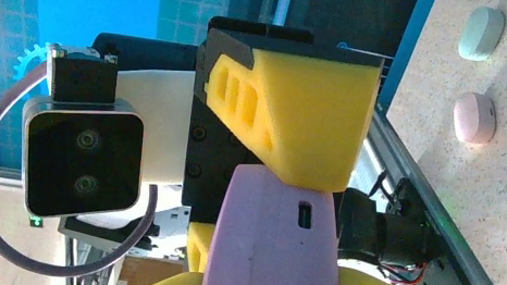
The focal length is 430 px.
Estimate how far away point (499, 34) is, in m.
0.47
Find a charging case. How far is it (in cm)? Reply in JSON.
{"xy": [473, 110], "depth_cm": 45.8}
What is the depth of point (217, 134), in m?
0.17
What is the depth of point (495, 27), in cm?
46.4
